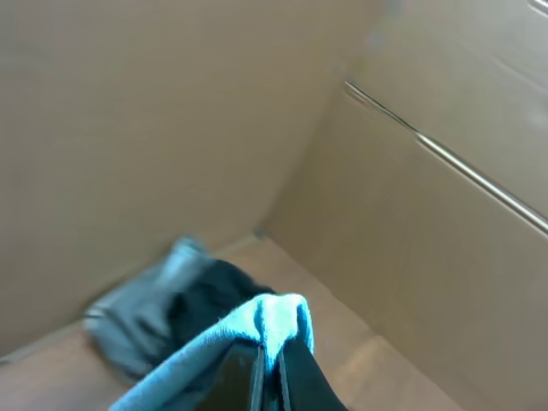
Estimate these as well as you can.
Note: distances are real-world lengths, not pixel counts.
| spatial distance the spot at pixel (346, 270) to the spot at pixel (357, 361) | 8.8 inches |
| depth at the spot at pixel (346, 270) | 38.0 inches |
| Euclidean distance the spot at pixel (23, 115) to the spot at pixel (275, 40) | 14.3 inches |
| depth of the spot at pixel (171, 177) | 22.5 inches |
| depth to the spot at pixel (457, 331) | 33.4 inches |
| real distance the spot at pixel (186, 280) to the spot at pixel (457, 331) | 24.7 inches |
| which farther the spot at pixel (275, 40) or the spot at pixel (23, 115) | the spot at pixel (275, 40) |
